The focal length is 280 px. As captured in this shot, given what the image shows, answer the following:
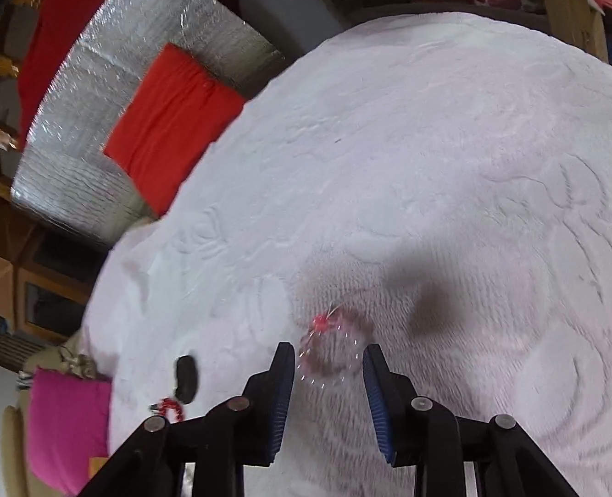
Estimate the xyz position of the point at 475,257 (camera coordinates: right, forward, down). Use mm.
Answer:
(86, 124, 3)

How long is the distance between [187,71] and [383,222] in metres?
0.780

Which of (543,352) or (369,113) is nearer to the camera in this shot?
(543,352)

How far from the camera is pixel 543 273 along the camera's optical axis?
3.84 inches

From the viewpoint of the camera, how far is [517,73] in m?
0.142

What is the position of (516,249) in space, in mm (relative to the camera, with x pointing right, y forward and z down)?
(103, 111, -2)

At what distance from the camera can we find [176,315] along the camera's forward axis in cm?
31.8

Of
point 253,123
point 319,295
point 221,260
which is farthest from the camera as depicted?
point 253,123

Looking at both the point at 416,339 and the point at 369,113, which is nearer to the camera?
the point at 416,339

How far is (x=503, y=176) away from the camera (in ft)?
0.420

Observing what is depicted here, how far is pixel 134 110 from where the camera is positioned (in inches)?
26.71

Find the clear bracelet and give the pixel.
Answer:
[329, 353]

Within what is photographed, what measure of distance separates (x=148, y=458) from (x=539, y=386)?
0.480 feet

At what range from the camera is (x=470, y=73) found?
0.172 meters

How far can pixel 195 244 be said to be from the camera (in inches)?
14.24

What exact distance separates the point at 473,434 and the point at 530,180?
13.4cm

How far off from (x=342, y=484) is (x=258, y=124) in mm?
442

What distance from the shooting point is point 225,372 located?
21.3cm
